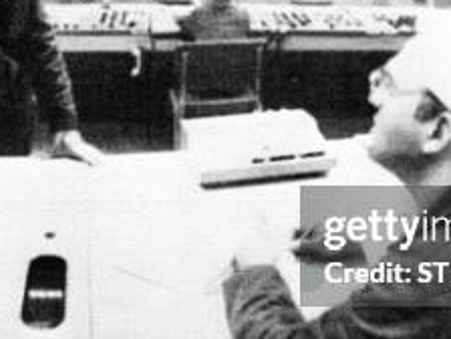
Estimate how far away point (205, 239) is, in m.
1.14
